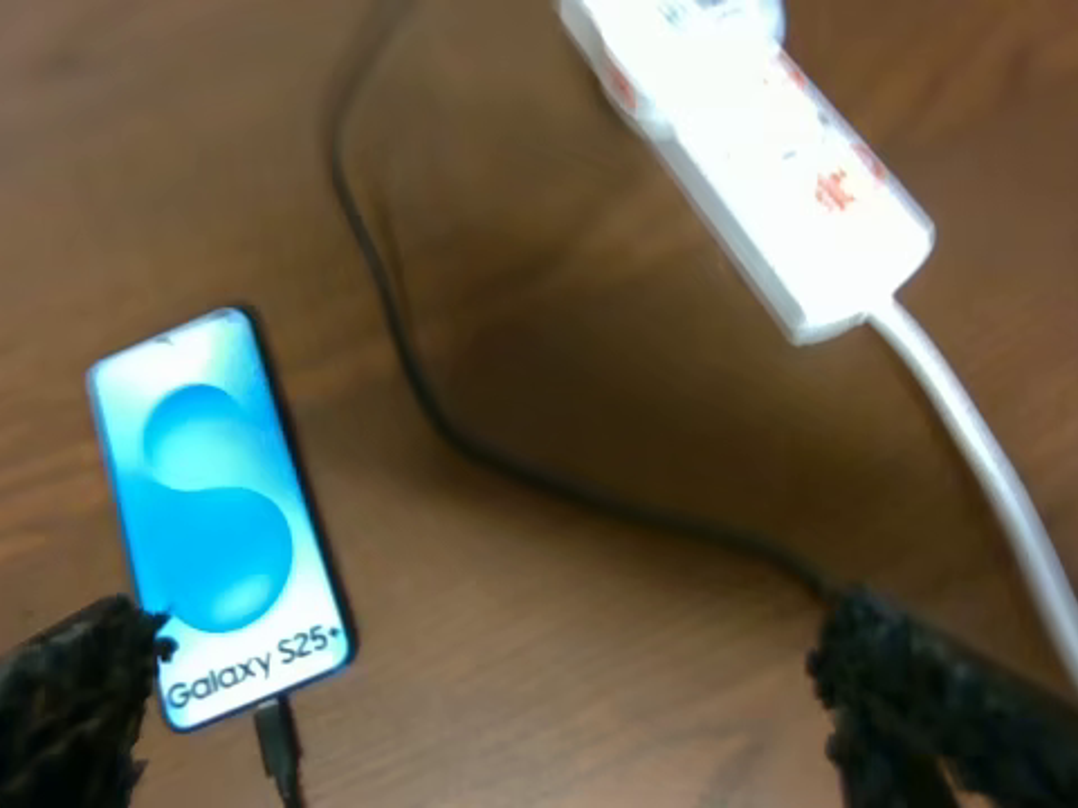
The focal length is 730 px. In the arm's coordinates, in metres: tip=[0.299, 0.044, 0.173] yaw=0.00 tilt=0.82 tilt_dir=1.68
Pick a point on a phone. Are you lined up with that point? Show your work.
Phone: pixel (234, 573)
Spot straight below the gripper: (527, 684)
Gap right in the picture ≈ -0.110 m
Gap up in the picture ≈ 0.039 m
Picture right, in the arm's axes = (cos(yaw), sin(yaw)) = (cos(0.00), sin(0.00)) = (1.000, 0.000)
Picture up, in the arm's axes = (-sin(yaw), cos(yaw)) = (0.000, 1.000)
Move = gap right * picture right + gap up * picture up = -0.110 * (1.000, 0.000) + 0.039 * (0.000, 1.000) = (-0.110, 0.039) m
Goal = tip + move = (0.299, 0.044) + (-0.110, 0.039) = (0.189, 0.083) m
Distance to move = sqrt((-0.110)^2 + 0.039^2) = 0.117 m
Lined up (within 0.02 m)? 0.117 >= 0.02, so no
